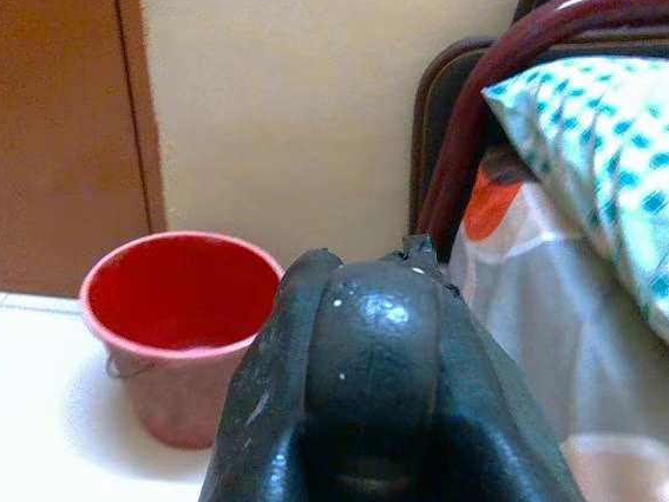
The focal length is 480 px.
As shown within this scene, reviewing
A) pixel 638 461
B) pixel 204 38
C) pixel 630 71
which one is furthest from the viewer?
pixel 204 38

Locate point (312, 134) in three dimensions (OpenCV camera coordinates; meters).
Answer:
(-0.036, -0.188, 0.767)

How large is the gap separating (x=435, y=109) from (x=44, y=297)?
0.860m

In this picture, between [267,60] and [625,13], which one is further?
[267,60]

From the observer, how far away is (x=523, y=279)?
0.465 meters

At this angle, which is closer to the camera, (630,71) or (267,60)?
(630,71)

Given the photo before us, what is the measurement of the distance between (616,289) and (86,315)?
24.60 inches

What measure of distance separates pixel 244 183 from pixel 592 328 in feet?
1.987

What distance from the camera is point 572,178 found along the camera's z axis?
424 mm

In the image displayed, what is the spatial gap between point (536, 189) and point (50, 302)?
0.943 metres

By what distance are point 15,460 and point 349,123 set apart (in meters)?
0.744

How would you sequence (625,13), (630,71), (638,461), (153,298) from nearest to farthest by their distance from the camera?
(638,461) < (630,71) < (625,13) < (153,298)

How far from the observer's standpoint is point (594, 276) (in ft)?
1.293

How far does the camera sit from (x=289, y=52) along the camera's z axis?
69.2 cm

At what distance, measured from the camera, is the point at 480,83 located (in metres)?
0.583

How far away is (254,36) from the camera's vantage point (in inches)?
26.85

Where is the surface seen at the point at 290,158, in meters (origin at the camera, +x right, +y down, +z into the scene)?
(-0.072, -0.154, 0.796)

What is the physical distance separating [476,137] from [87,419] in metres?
0.762

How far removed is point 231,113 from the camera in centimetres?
75.5

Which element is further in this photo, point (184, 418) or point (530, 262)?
point (184, 418)

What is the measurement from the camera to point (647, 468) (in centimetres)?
29.7

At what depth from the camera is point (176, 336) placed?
88.2 centimetres

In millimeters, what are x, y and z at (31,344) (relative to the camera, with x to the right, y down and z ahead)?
(-575, 176, 905)
